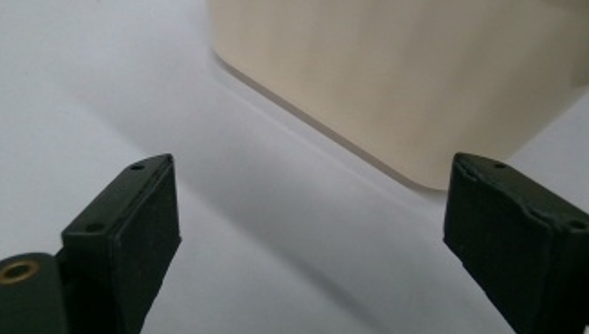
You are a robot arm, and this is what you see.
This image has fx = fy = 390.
- the spot at pixel (447, 275) camera depth: 14 cm.
- distance from camera to the spot at pixel (557, 298): 7 cm.
- real distance the spot at pixel (37, 35) to the spot at pixel (557, 298): 20 cm.
- the spot at pixel (4, 4) to the spot at pixel (206, 29) straight line: 9 cm.
- the spot at pixel (4, 4) distance from lens: 17 cm.
- point-to-point distance the spot at pixel (447, 275)–the spot at pixel (579, 277): 8 cm.
- sensor-to-spot at pixel (541, 96) distance: 10 cm.
- the spot at pixel (579, 277) or the spot at pixel (37, 35) in front: The spot at pixel (579, 277).
